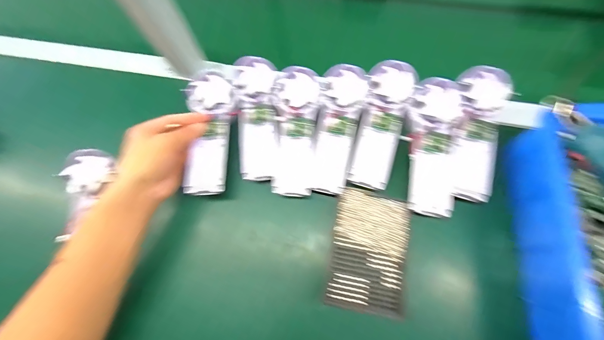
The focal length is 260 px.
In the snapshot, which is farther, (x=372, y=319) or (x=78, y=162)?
(x=372, y=319)

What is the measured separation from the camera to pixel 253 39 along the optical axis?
914mm

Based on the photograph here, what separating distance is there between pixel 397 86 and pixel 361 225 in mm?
195

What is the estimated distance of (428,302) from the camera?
426 millimetres

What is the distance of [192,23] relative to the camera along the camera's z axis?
0.76 m

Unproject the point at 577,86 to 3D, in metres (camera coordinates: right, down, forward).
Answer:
(0.747, -0.226, 0.701)

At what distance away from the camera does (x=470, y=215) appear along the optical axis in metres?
0.38

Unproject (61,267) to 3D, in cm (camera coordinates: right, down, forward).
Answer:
(-23.6, 9.6, 25.3)

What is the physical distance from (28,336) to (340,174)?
13.70 inches

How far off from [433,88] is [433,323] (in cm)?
36.2

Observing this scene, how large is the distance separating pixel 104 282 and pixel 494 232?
47.2 cm

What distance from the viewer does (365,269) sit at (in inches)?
12.04

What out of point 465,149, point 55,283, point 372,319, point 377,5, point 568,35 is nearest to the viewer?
point 55,283

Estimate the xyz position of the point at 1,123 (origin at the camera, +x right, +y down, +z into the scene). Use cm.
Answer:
(-47.6, -7.4, 41.0)

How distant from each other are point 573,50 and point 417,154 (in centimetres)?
75.8

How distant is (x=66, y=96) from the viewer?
18.06 inches

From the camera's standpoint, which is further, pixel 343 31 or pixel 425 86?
pixel 343 31

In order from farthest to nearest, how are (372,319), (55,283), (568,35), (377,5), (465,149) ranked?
(377,5)
(568,35)
(372,319)
(465,149)
(55,283)

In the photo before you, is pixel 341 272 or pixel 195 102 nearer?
pixel 341 272

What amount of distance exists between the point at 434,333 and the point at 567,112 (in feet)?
1.15

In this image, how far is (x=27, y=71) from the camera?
42.8cm

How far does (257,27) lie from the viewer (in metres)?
0.90

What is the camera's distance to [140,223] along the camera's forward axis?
29.2 cm
